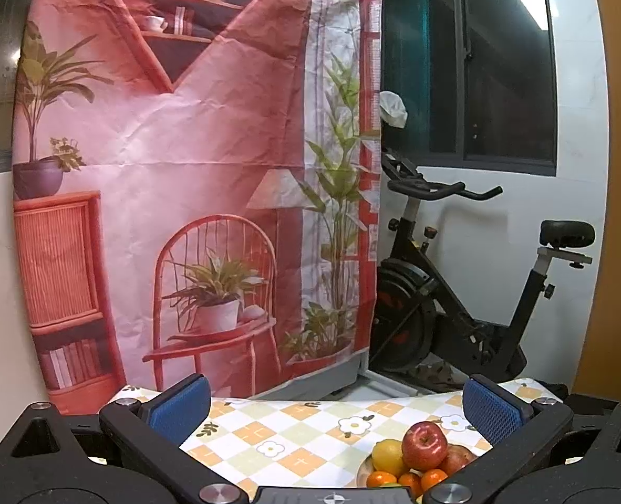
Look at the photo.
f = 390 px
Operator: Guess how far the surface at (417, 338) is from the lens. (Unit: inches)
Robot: about 61.3 inches
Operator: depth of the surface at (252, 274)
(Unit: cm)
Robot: about 116.5 centimeters
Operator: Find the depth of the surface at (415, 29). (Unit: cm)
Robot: about 185.4 centimeters
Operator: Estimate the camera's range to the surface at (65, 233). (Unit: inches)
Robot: about 30.2 inches
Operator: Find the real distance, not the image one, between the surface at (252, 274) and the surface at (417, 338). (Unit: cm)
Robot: about 78.7 centimeters
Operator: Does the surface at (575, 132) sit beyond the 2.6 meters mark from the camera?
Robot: no
